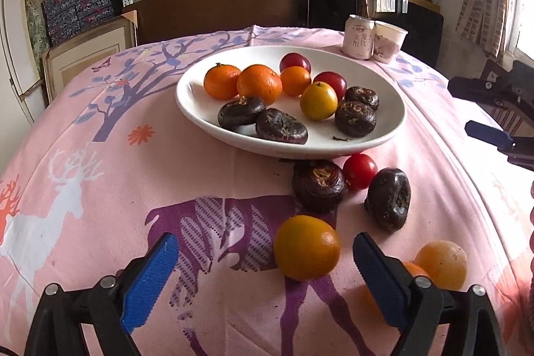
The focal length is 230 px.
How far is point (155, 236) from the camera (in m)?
0.143
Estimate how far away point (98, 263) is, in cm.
12.2
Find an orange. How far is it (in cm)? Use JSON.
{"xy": [306, 246], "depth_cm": 11.0}
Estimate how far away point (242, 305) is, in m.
0.115
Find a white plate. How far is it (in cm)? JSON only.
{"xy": [199, 107], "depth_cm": 22.4}
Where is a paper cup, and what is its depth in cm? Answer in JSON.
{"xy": [390, 37], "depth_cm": 34.7}
